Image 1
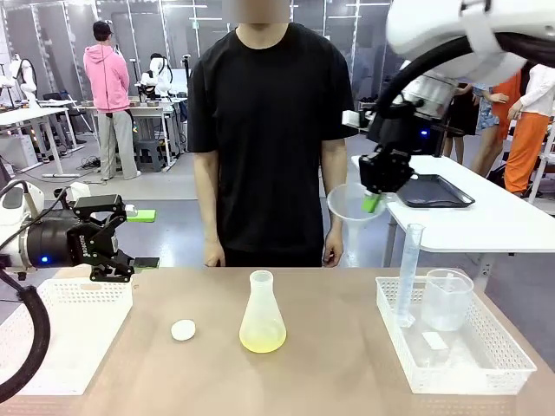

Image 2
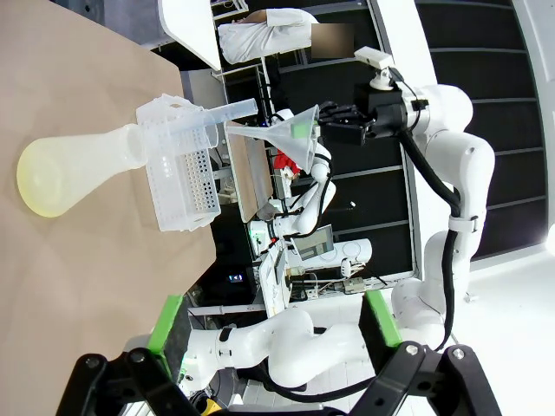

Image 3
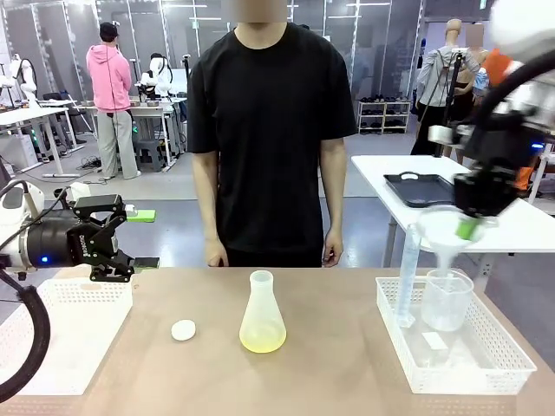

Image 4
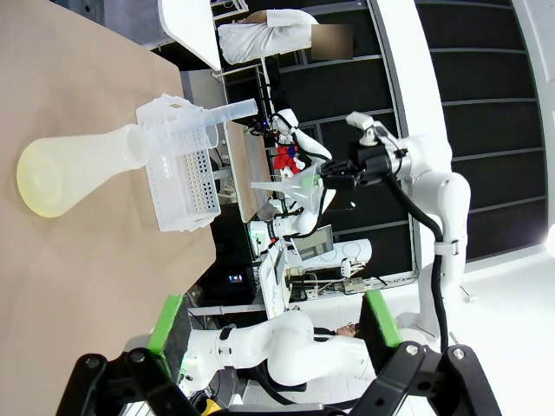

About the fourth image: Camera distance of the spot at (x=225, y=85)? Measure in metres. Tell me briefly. Depth: 4.75 metres.
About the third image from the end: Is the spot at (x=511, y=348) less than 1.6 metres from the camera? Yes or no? no
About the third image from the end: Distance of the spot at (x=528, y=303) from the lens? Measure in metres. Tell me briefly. 3.01 metres, roughly.
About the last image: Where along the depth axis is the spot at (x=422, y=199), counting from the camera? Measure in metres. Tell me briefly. Roughly 0.60 metres.
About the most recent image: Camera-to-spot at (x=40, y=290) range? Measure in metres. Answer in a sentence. Its depth is about 0.30 metres.
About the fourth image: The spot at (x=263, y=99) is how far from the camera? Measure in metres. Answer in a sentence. The spot at (x=263, y=99) sits about 4.09 metres away.
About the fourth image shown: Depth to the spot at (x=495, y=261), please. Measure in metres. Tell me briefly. Approximately 4.17 metres.
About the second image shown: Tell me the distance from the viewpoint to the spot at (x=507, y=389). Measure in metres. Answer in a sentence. It's roughly 2.00 metres from the lens.
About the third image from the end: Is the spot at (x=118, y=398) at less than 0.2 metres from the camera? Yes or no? yes
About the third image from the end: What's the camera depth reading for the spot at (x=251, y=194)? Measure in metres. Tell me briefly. 2.04 metres.
